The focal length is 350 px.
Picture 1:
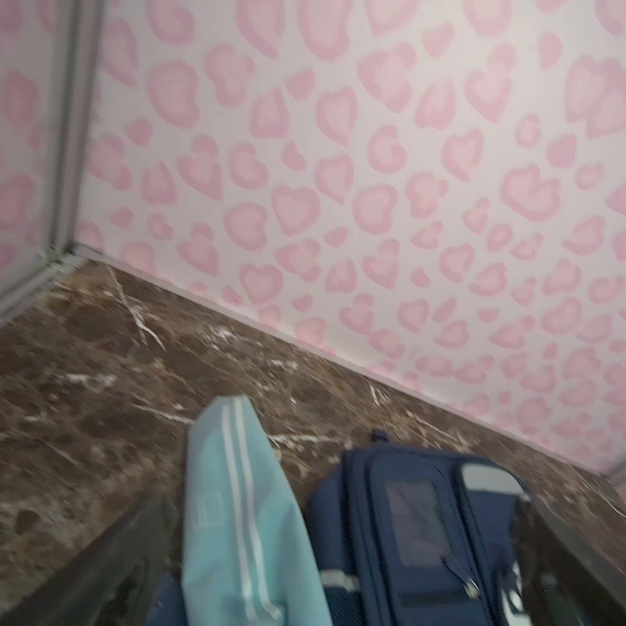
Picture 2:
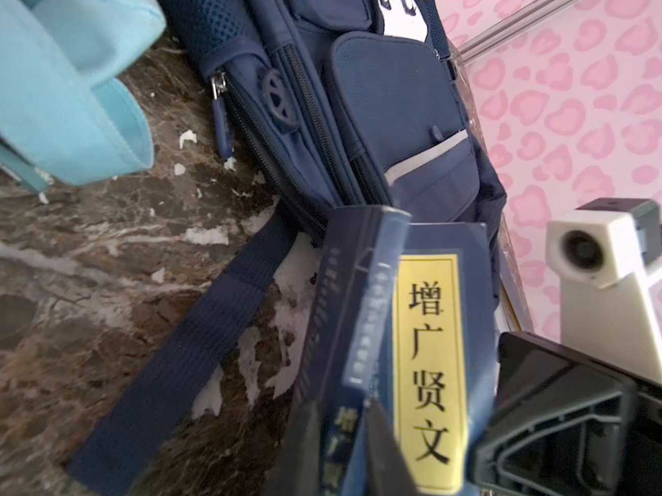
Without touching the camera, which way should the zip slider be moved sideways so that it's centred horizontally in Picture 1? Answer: Left.
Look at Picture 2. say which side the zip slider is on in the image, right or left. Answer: Left.
